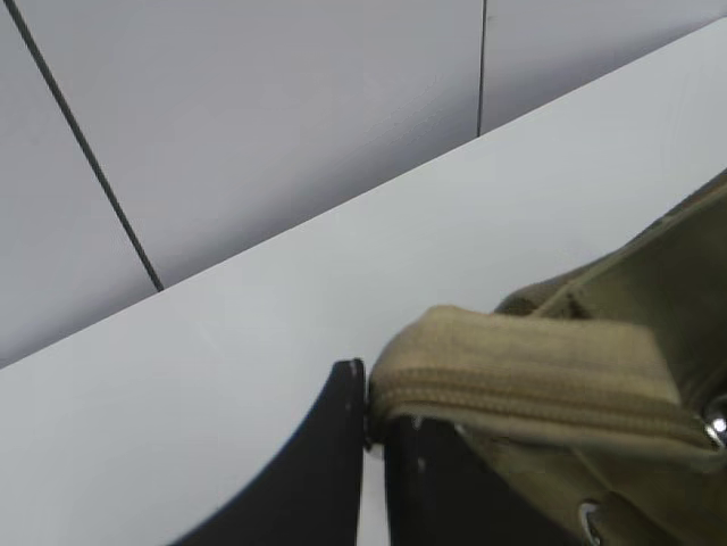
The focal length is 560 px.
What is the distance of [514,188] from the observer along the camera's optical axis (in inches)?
20.35

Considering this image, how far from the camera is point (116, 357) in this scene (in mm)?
389

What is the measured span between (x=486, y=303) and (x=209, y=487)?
0.747ft

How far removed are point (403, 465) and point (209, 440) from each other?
0.292m

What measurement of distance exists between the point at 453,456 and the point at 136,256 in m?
0.454

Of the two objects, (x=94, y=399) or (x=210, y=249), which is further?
(x=210, y=249)

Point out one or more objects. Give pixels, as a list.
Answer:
- zipper tape [521,374]

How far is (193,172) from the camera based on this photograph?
473 mm

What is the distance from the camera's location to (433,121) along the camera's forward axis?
599 millimetres

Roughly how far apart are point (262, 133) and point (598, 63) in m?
0.445

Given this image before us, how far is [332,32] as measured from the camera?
470 millimetres

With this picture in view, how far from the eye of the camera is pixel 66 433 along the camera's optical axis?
35.0cm

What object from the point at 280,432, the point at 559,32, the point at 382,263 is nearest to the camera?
the point at 280,432

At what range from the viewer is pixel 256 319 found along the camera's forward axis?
1.356ft

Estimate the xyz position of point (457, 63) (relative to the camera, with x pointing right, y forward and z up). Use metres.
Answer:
(0.092, 0.570, 0.197)

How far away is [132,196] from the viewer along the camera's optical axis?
455 millimetres

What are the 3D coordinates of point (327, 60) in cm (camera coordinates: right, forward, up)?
(-3.4, 48.3, 16.9)

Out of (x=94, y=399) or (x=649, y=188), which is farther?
(x=649, y=188)
